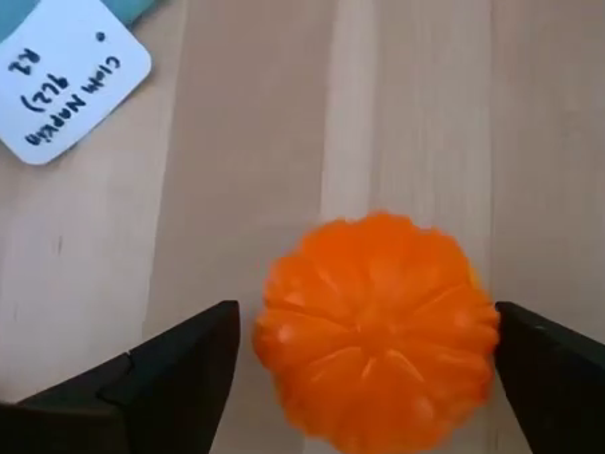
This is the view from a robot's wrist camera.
<question>If the white tag near (x=43, y=87) tows the pumpkin near (x=375, y=334) behind it, which way is the pair heading in the image, left or right? Format: JSON</question>
<answer>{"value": "left"}</answer>
<question>Treated as a south-up map, would the white tag near (x=43, y=87) lie to the south of the pumpkin near (x=375, y=334)? Format: JSON</question>
<answer>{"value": "yes"}</answer>
<question>If the gripper always grabs whichever remaining object is closest to the camera, would it grab the white tag near (x=43, y=87) later than the pumpkin near (x=375, y=334)? Format: JSON</question>
<answer>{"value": "yes"}</answer>
<question>In a left-right flipped copy of this picture, which side would the white tag near (x=43, y=87) be on relative to the pumpkin near (x=375, y=334), left or right? Format: JSON</question>
<answer>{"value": "right"}</answer>
